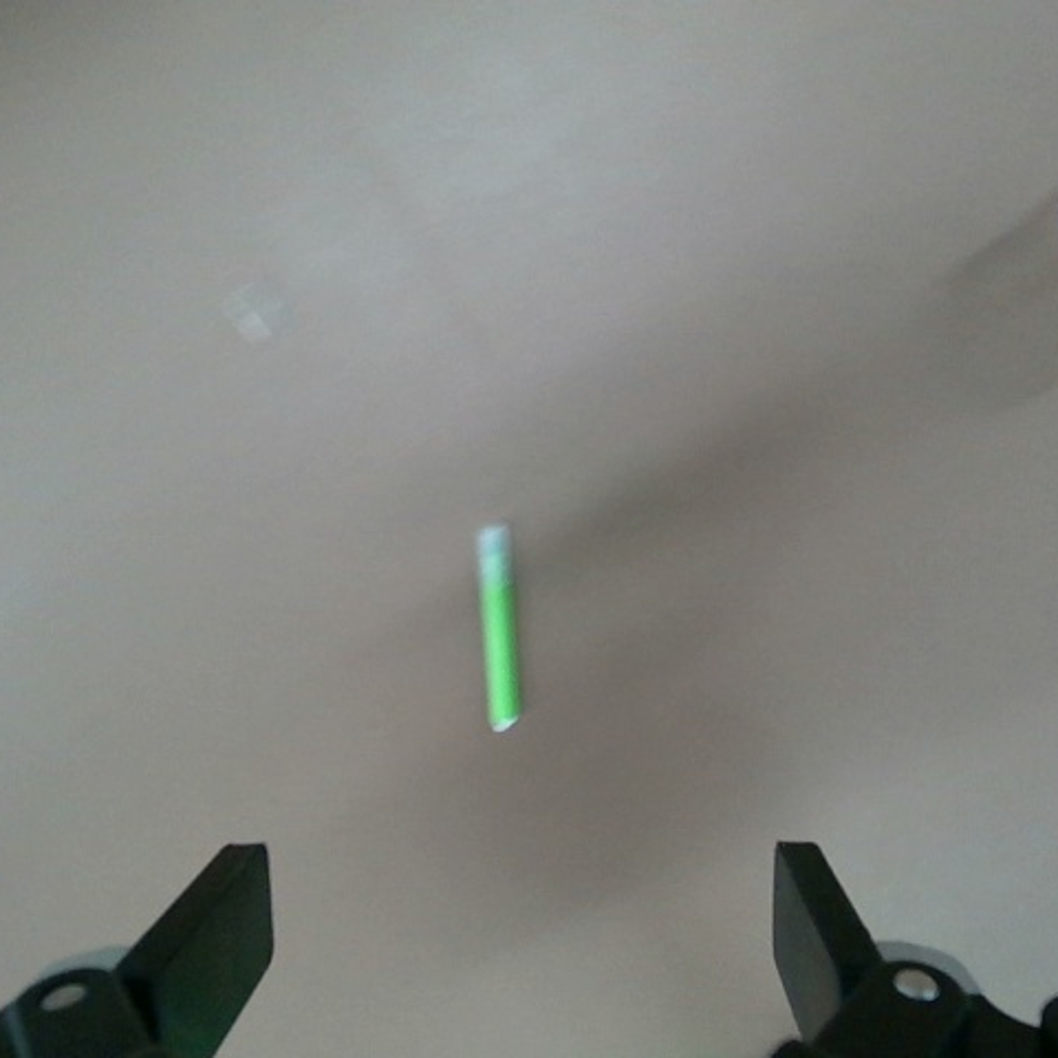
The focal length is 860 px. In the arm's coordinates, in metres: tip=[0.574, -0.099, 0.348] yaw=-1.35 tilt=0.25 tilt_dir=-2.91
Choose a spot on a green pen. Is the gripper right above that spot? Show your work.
Green pen: at (499, 629)
Where the gripper would land: (556, 445)
Offset right in the image ≈ -0.037 m
Offset up in the image ≈ -0.112 m
Image right, in the arm's axes = (cos(yaw), sin(yaw)) = (cos(-1.35), sin(-1.35)) = (0.219, -0.976)
Image up, in the arm's axes = (-sin(yaw), cos(yaw)) = (0.976, 0.219)
Move = offset right × image right + offset up × image up = -0.037 × (0.219, -0.976) + (-0.112) × (0.976, 0.219) = (-0.117, 0.012) m
Goal = tip + move = (0.574, -0.099) + (-0.117, 0.012) = (0.457, -0.087) m
Distance to move = √((-0.117)² + 0.012²) = 0.118 m
Lined up (within 0.02 m)? 0.118 ≥ 0.02, so no
